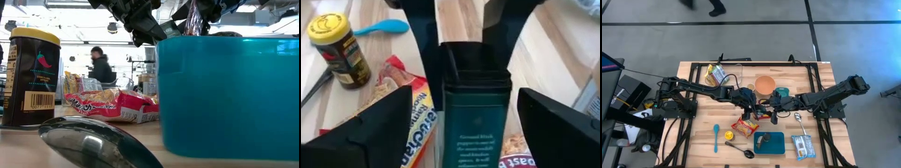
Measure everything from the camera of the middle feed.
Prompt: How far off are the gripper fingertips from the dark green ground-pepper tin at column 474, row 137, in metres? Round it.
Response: 0.02

